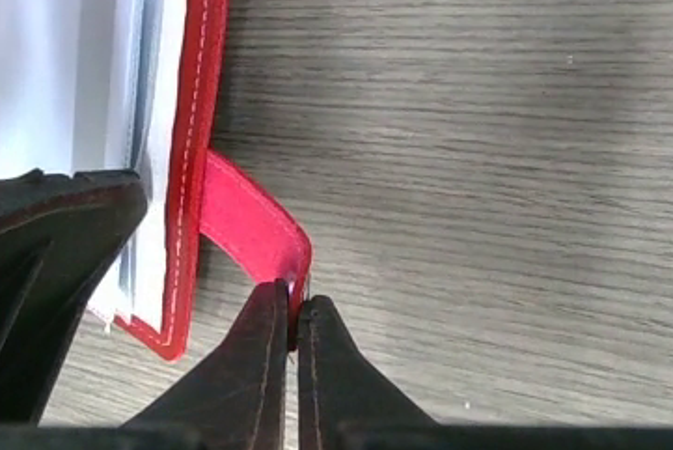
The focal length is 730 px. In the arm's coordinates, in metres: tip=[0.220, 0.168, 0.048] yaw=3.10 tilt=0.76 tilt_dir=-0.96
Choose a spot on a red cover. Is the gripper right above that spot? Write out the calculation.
Red cover: pixel (243, 219)
Where the gripper would land: (366, 256)
Error right in the picture: about -0.020 m
Error up in the picture: about 0.012 m
Picture right, in the arm's axes = (cos(yaw), sin(yaw)) = (cos(3.10), sin(3.10)) = (-0.999, 0.042)
Picture up, in the arm's axes = (-sin(yaw), cos(yaw)) = (-0.042, -0.999)
Move = error right * picture right + error up * picture up = -0.020 * (-0.999, 0.042) + 0.012 * (-0.042, -0.999) = (0.019, -0.013) m
Goal = tip + move = (0.220, 0.168) + (0.019, -0.013) = (0.239, 0.155) m
Length of the move = sqrt(0.019^2 + (-0.013)^2) = 0.023 m
Lined up (within 0.02 m)? 0.023 >= 0.02, so no
